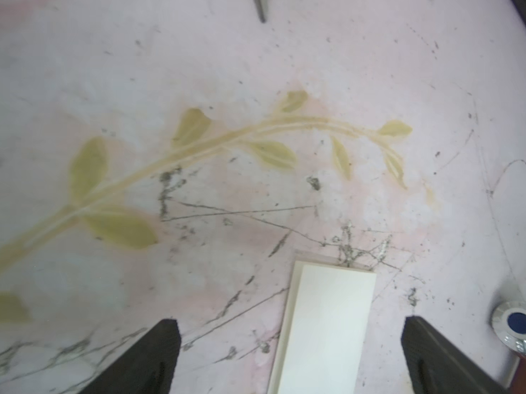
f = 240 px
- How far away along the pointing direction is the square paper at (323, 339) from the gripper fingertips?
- 1.3 in
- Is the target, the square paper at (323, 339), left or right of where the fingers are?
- right
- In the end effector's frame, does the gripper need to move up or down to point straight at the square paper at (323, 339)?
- down
